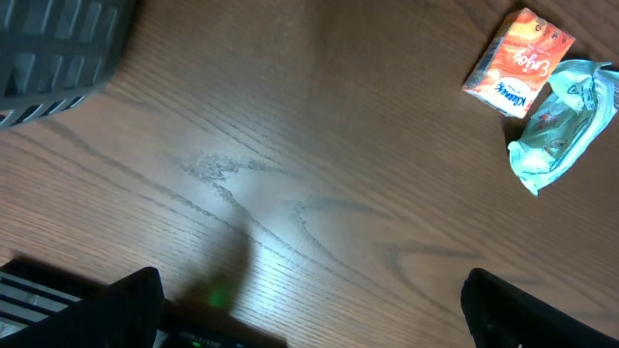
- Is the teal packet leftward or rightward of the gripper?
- Right.
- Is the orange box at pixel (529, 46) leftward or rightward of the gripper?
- Right.
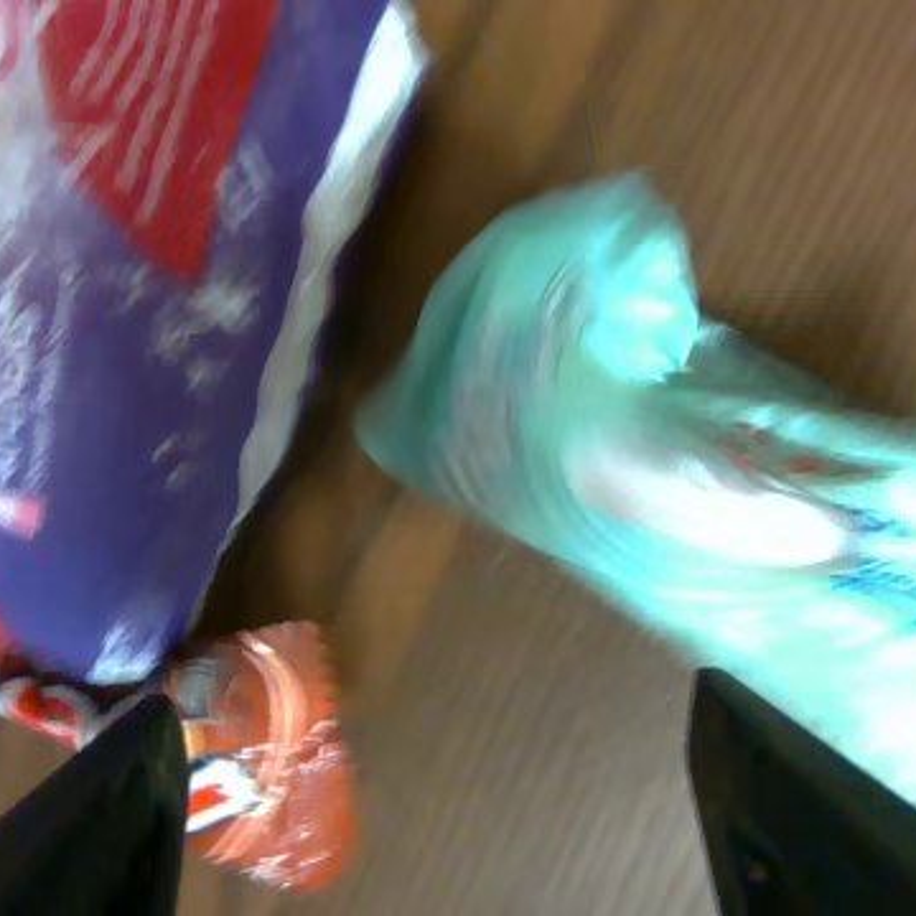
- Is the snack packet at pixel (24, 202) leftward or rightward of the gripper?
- Left.
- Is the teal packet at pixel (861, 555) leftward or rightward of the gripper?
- Right.
